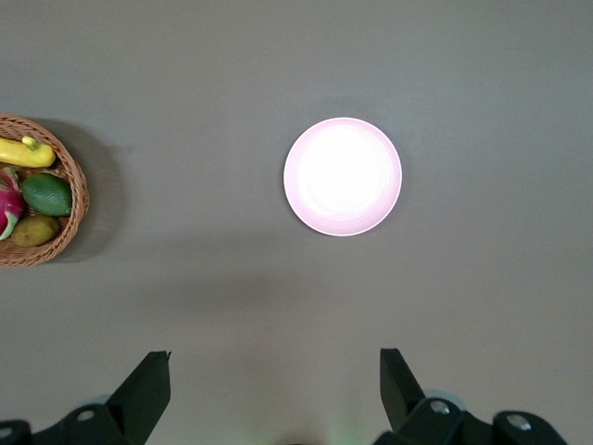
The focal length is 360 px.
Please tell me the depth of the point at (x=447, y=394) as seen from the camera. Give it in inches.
Approximately 26.7 in
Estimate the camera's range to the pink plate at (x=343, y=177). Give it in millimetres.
Approximately 616 mm
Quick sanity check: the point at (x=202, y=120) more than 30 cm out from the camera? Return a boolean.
True
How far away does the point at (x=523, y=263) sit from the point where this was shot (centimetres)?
Approximately 64.0 cm
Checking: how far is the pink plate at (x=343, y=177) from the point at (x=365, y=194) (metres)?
Approximately 0.048 m
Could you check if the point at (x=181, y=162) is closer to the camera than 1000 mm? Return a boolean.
True
